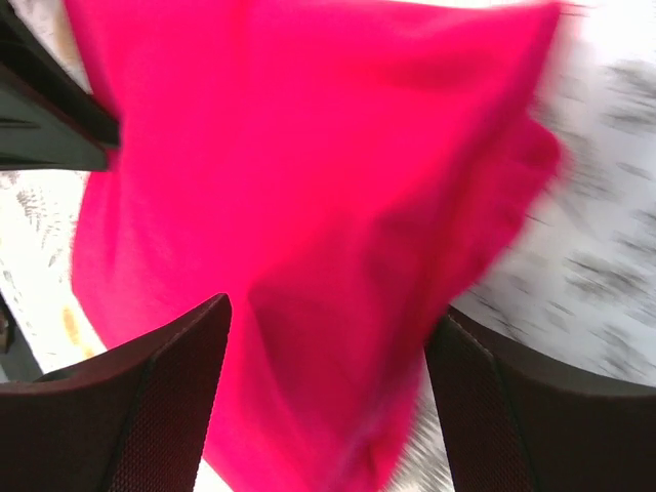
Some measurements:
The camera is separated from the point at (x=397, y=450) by 6 in.
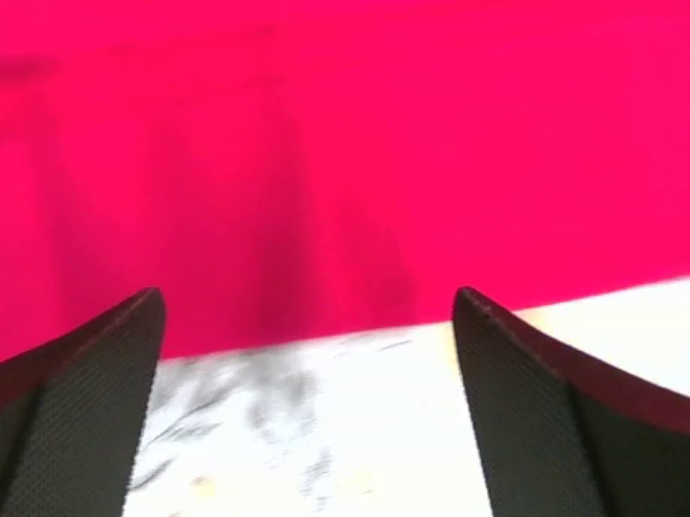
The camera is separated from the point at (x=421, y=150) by 9 in.
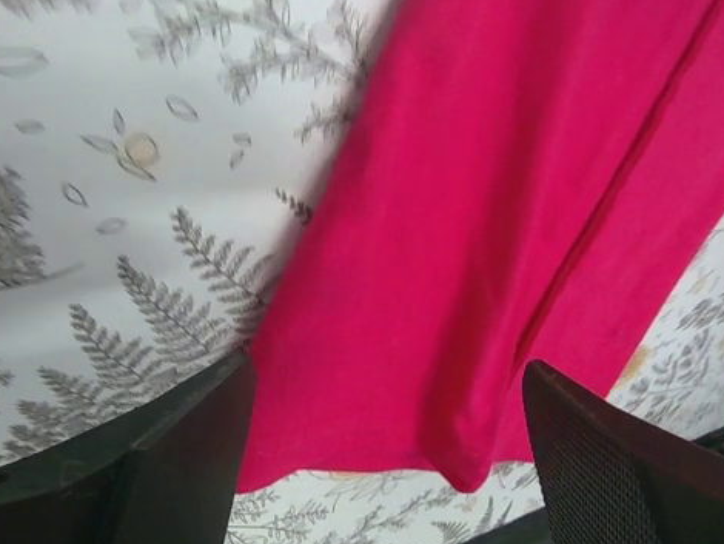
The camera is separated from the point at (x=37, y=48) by 5 in.
